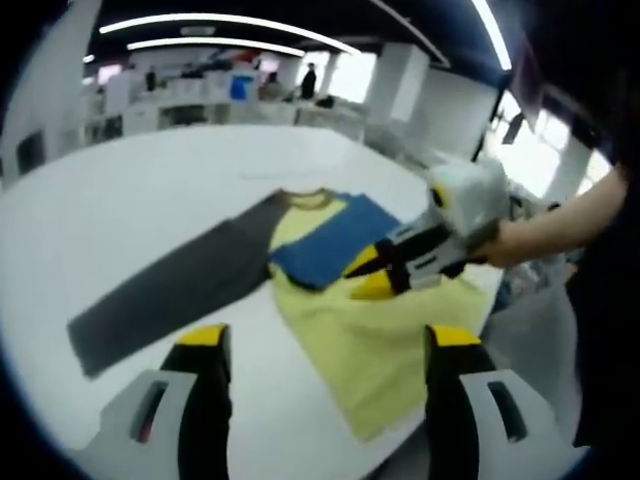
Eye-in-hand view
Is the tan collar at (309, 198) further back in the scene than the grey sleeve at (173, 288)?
Yes
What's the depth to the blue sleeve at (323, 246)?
~36.1 cm
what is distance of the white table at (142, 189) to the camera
~36.3 cm
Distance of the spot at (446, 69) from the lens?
~313.6 cm
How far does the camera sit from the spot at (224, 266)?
~28.3 cm
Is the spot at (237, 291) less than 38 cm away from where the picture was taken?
Yes
